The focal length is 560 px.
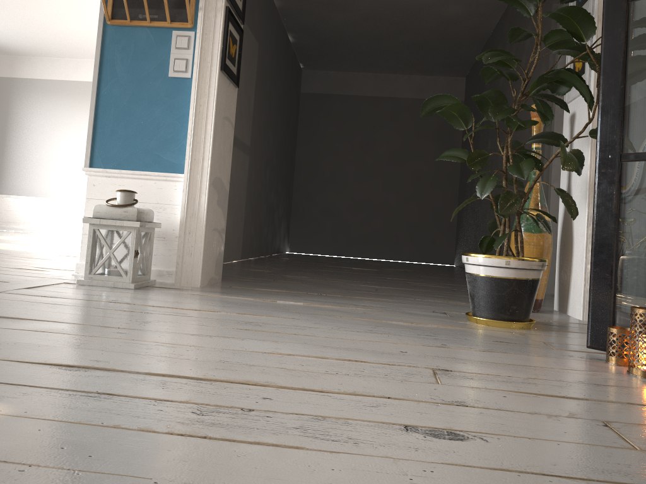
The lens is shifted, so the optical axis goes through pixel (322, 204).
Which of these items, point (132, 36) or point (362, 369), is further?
point (132, 36)

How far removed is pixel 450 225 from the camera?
28.8ft

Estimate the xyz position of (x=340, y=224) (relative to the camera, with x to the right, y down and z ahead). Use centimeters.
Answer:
(29, 33, 894)

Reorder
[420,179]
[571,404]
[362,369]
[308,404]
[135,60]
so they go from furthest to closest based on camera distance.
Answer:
[420,179] > [135,60] > [362,369] > [571,404] > [308,404]

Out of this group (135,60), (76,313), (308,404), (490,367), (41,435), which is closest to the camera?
(41,435)

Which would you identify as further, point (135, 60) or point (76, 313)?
point (135, 60)

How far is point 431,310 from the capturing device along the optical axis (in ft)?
8.87

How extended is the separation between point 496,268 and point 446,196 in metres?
6.66

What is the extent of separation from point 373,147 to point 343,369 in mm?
7750

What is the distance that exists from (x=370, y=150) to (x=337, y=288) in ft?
18.8

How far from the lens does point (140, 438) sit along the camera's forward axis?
0.84m

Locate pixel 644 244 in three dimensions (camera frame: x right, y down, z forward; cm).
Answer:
(103, 13, 179)

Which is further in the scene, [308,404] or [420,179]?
[420,179]

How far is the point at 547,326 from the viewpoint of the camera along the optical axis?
247cm

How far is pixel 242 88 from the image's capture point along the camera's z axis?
210 inches

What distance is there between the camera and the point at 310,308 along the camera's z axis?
246 centimetres

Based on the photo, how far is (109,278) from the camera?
106 inches

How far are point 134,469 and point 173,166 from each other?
2.43 metres

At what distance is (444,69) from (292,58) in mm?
2364

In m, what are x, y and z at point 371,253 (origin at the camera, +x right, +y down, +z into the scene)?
(0.77, 0.78, 8.87)

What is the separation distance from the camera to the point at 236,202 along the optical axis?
5.38 m

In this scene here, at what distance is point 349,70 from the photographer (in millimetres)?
8986

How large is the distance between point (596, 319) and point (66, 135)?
934 centimetres
